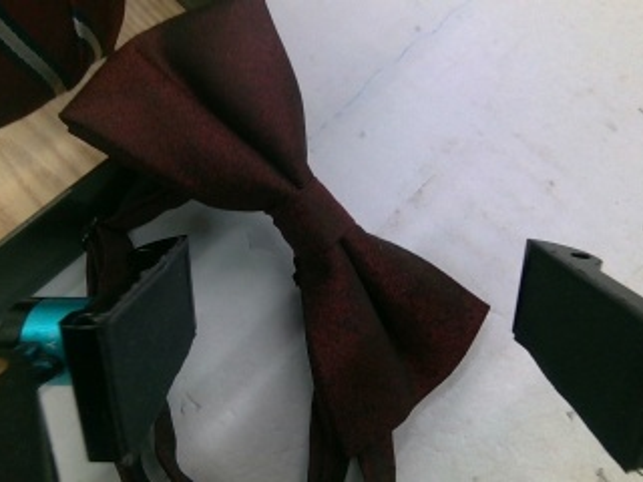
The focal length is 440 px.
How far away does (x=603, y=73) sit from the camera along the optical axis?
0.165 meters

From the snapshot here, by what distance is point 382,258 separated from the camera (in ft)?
0.375

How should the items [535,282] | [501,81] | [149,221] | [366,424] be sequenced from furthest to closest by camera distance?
[501,81] → [149,221] → [366,424] → [535,282]

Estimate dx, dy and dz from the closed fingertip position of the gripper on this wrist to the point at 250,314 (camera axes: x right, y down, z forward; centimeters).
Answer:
(-2.9, 1.6, 1.7)

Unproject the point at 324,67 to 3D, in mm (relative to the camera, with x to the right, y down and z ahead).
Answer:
(1, -61, 153)

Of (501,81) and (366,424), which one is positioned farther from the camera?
(501,81)

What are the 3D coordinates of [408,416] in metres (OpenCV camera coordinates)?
(0.025, 0.051, 0.127)

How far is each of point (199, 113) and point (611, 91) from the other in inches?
5.97

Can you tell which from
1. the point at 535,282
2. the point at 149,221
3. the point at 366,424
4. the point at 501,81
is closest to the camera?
the point at 535,282

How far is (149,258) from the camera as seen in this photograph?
8.4cm

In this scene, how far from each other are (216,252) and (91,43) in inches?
2.56

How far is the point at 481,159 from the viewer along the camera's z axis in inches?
5.92

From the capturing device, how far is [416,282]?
0.391 ft

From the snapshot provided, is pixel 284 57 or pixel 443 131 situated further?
pixel 443 131

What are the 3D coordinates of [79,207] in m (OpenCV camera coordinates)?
(-0.063, -0.009, 0.110)

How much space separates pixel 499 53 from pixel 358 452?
14.5cm

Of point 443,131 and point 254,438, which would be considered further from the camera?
point 443,131

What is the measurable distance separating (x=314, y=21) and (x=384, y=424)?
0.137 meters

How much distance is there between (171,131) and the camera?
0.324ft

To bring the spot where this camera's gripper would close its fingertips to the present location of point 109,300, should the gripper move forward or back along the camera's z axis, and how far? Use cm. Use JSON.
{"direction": "back", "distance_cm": 4.5}

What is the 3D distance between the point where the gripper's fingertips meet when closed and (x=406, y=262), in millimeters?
17

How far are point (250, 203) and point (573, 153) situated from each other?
0.119m

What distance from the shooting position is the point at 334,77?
0.501 ft

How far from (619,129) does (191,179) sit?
15.2 cm

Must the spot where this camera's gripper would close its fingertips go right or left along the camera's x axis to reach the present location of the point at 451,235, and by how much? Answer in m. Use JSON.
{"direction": "right", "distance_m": 0.034}

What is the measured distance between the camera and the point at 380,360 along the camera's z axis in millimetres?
116

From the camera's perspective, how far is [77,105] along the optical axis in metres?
0.092
